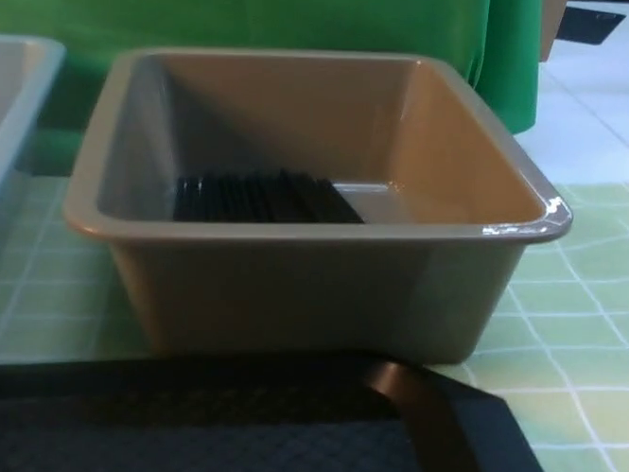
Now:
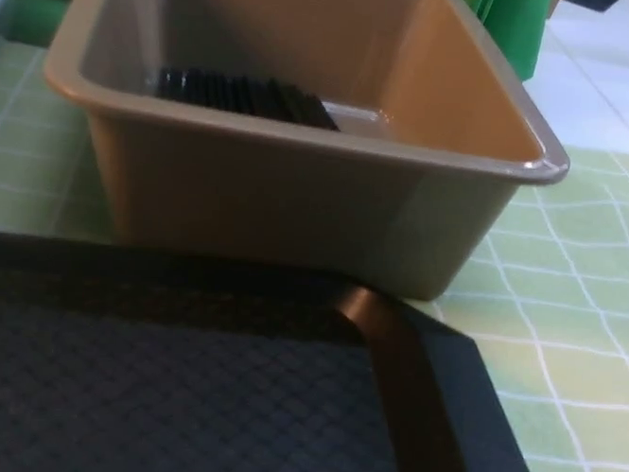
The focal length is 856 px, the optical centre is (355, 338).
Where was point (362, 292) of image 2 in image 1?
[390, 366]
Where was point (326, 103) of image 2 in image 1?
[338, 184]
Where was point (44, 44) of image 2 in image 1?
[66, 175]
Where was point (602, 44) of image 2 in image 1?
[602, 77]
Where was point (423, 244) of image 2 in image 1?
[442, 311]
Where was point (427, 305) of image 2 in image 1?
[456, 369]
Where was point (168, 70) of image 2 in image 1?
[185, 178]
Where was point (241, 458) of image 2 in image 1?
out of view
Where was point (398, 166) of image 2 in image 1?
[403, 243]
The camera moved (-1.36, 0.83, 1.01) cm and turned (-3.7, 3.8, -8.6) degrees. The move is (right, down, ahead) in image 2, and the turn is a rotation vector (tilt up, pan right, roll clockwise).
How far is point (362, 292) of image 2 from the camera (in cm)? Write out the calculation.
In image 1: (390, 366)
Lens distortion: small
Without the rotation = (390, 366) rotated by (3.7, -3.8, 8.6) degrees = (333, 312)
Disparity in x = 333 − 362 = -29 px
Pixels from centre = 333 − 355 = -22 px
Depth = (focal length × move right − pixels from centre × move ahead) ÷ disparity = (856 × (-1.36) − (-22) × 1.01) ÷ (-29) = (-1164.16 − (-22.22)) ÷ (-29) = -1141.94 ÷ (-29) = 39.4 cm
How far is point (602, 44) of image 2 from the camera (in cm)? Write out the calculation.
In image 1: (602, 77)
Lens distortion: small
Without the rotation = (602, 77) rotated by (3.7, -3.8, 8.6) degrees = (586, 57)
Disparity in x = 586 − 602 = -16 px
Pixels from centre = 586 − 355 = 231 px
Depth = (focal length × move right − pixels from centre × move ahead) ÷ disparity = (856 × (-1.36) − 231 × 1.01) ÷ (-16) = (-1164.16 − 233.31) ÷ (-16) = -1397.47 ÷ (-16) = 87.3 cm
